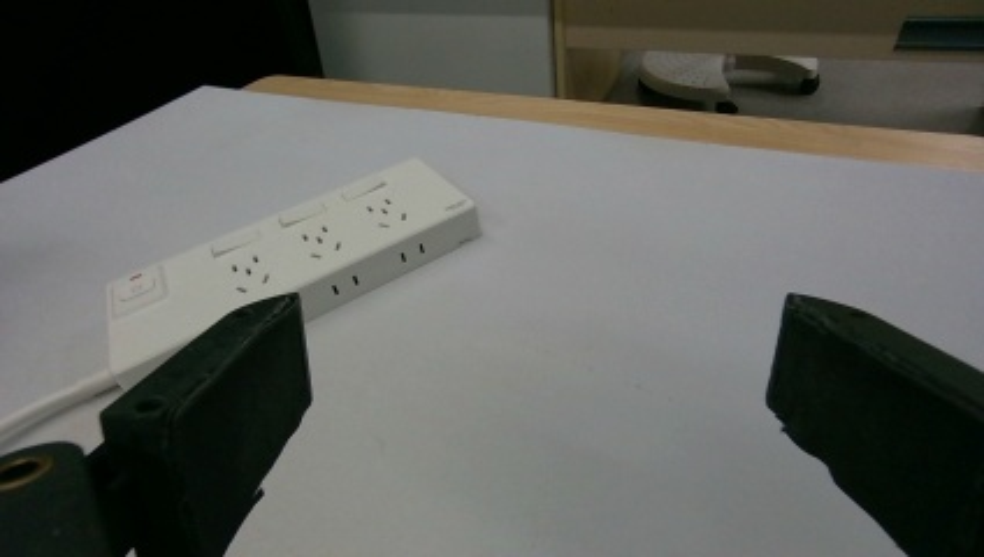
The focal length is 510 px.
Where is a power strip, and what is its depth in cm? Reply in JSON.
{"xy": [346, 240], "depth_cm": 30.0}
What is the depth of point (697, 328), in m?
0.250
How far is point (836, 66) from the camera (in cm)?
185.8
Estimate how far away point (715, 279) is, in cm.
27.4
